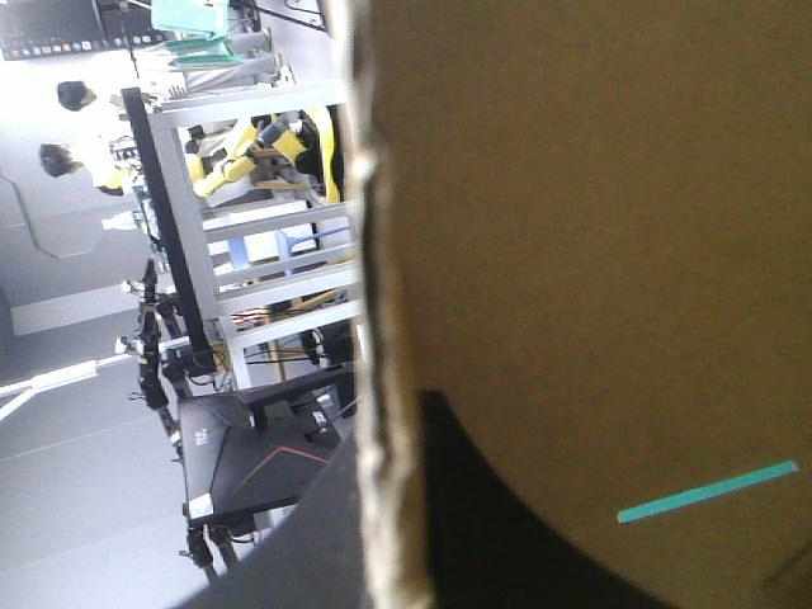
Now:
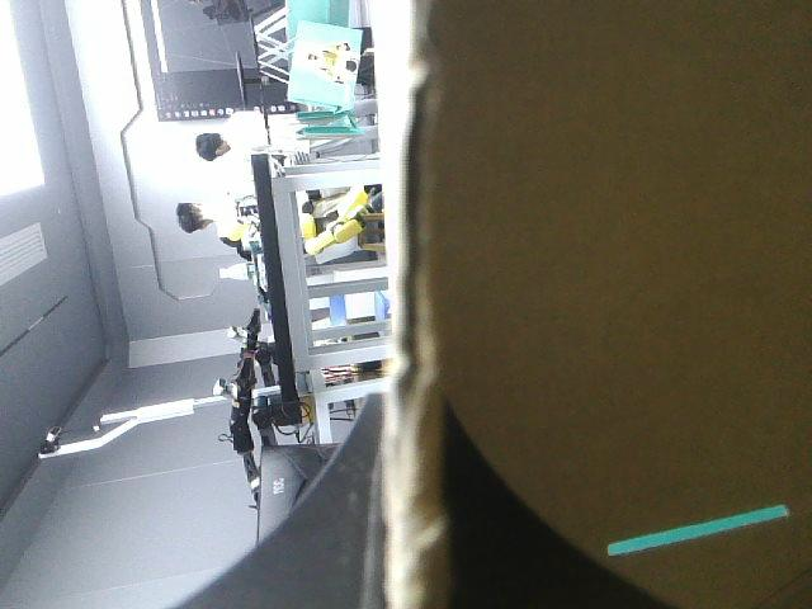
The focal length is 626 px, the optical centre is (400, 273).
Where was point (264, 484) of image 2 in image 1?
[185, 436]
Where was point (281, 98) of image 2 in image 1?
[144, 26]
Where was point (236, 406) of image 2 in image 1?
[143, 363]
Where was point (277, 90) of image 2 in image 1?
[139, 18]
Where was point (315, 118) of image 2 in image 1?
[186, 47]
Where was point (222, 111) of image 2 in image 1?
[78, 45]
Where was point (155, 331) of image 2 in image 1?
[38, 295]
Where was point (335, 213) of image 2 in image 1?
[223, 151]
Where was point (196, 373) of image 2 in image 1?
[92, 334]
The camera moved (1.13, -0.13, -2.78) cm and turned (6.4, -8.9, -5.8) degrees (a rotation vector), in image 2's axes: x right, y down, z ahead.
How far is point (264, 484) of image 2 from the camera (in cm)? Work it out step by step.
Same point in image 1: (185, 436)
Lens distortion: small
With the camera's turn undone = (185, 436) rotated by (-6.4, 8.9, 5.8) degrees = (265, 487)
Disparity in y = 487 − 484 = 3 px, too small to triangulate
Estimated depth ≈ 145.8 cm
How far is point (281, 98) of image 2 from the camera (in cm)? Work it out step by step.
Same point in image 1: (144, 26)
Lens distortion: small
With the camera's turn undone = (144, 26) rotated by (-6.4, 8.9, 5.8) degrees = (279, 95)
Disparity in y = 95 − 98 = -3 px, too small to triangulate
Estimated depth ≈ 375.3 cm
